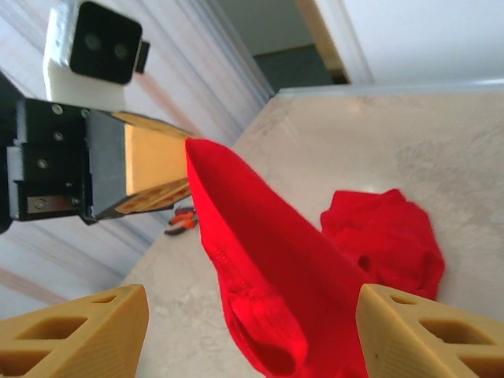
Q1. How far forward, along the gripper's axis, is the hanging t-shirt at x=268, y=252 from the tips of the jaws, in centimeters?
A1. 5.7 centimeters

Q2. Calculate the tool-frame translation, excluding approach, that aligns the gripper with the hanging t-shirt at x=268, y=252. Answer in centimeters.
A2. right by 0.8 centimeters, down by 2.7 centimeters

